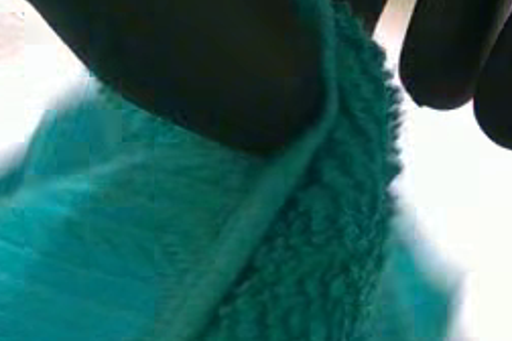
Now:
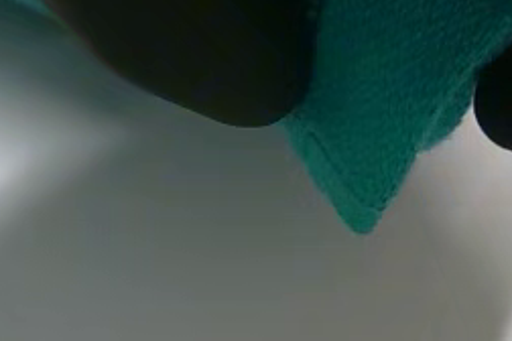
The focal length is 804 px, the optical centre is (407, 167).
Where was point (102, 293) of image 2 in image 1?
out of view
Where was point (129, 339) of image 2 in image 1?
out of view
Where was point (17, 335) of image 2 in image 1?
out of view
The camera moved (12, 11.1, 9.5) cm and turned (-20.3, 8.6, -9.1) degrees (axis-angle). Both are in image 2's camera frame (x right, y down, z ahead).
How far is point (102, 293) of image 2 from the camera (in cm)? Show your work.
In image 1: out of view, so can't triangulate
Depth ~ 14.8 cm
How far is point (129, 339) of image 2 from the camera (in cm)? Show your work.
In image 1: out of view, so can't triangulate
Depth ~ 14.6 cm
